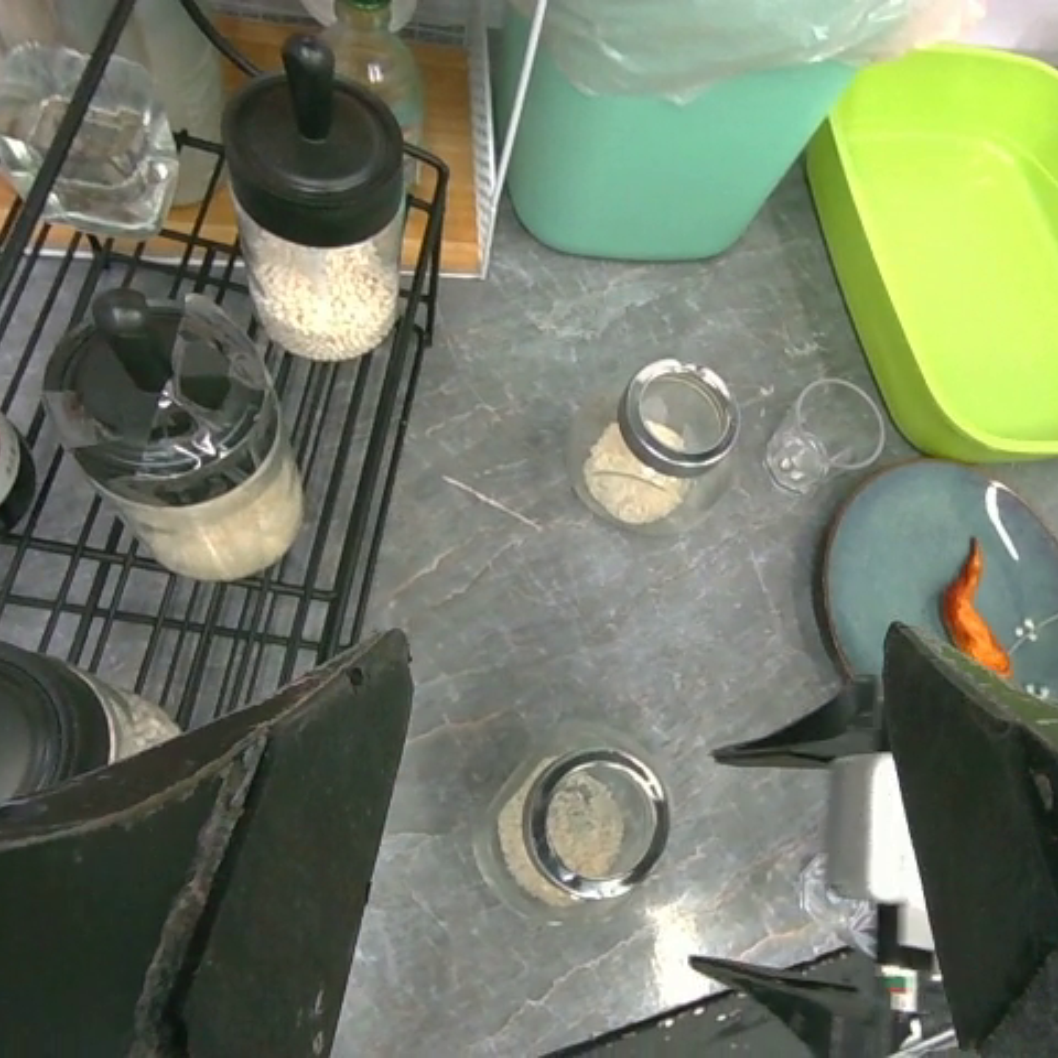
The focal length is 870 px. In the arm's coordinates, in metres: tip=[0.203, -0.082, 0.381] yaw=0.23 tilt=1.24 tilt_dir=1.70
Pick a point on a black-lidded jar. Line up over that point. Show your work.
Black-lidded jar: pixel (314, 144)
Going straight down, the gripper lands at: (466, 788)
Error right in the picture ≈ -0.087 m
Error up in the picture ≈ 0.198 m
Picture right, in the arm's axes = (cos(yaw), sin(yaw)) = (cos(0.23), sin(0.23)) = (0.974, 0.228)
Picture up, in the arm's axes = (-sin(yaw), cos(yaw)) = (-0.228, 0.974)
Move = error right * picture right + error up * picture up = -0.087 * (0.974, 0.228) + 0.198 * (-0.228, 0.974) = (-0.130, 0.173) m
Target = tip + move = (0.203, -0.082) + (-0.130, 0.173) = (0.073, 0.091) m
Distance to move = sqrt((-0.130)^2 + 0.173^2) = 0.216 m
Lined up before the move (within 0.02 m)? 0.216 >= 0.02, so no
